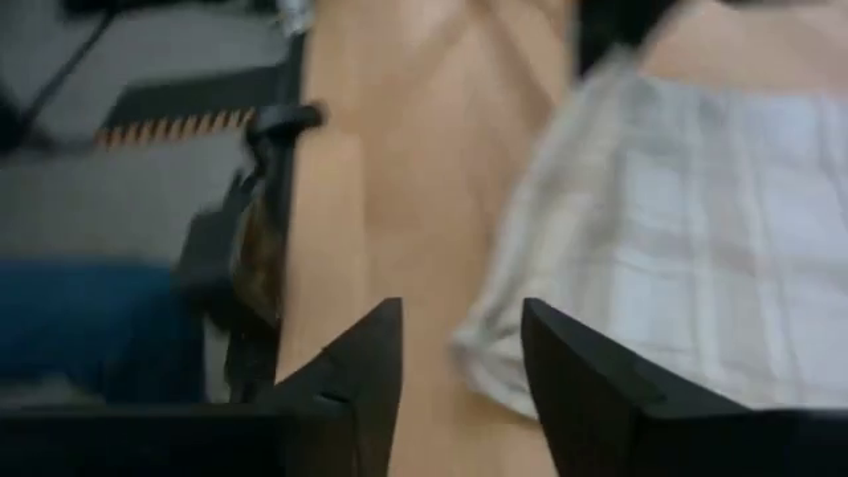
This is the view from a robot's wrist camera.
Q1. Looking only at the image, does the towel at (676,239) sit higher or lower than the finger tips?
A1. The towel at (676,239) is higher in the image.

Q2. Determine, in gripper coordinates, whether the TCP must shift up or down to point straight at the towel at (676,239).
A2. Shift down.

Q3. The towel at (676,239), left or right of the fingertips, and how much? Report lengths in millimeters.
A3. Just about 118mm to the right.

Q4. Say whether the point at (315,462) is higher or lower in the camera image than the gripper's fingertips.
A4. The point at (315,462) is lower in the camera image.

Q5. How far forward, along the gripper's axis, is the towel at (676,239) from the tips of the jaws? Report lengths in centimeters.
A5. The towel at (676,239): 11.0cm.

